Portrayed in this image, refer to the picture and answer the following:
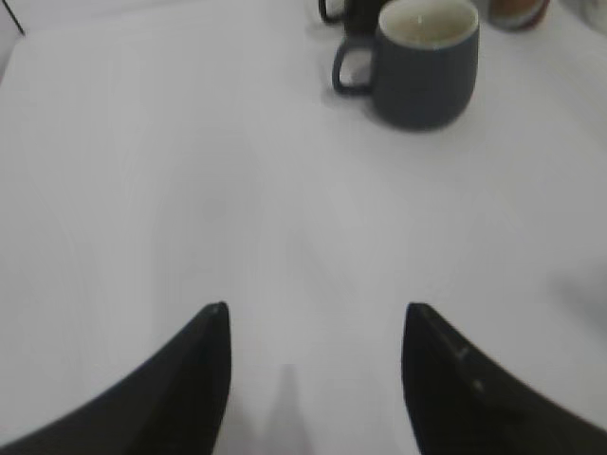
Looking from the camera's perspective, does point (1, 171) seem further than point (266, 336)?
Yes

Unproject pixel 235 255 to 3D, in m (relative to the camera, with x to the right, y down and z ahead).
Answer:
(-0.050, 0.032, 0.343)

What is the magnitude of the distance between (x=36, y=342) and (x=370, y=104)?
32.7 centimetres

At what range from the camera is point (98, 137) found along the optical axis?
0.44m

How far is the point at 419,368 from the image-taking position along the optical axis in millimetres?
103

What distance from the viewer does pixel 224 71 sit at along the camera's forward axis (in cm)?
49.2

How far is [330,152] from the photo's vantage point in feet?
1.31

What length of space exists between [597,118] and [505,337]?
0.23 metres

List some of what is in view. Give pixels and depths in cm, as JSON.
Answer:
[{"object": "gray cup", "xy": [422, 62], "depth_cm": 35.4}]

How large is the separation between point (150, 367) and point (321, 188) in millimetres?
297

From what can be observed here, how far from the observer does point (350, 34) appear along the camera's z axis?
0.50 metres

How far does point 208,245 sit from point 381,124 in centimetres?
18.7

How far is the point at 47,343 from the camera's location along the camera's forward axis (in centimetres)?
31.4

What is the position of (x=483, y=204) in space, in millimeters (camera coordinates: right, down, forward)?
(134, -6, 350)

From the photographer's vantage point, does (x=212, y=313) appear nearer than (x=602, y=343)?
Yes

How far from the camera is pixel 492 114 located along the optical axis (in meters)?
0.41

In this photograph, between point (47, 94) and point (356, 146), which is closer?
point (356, 146)

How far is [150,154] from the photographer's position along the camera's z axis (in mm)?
422
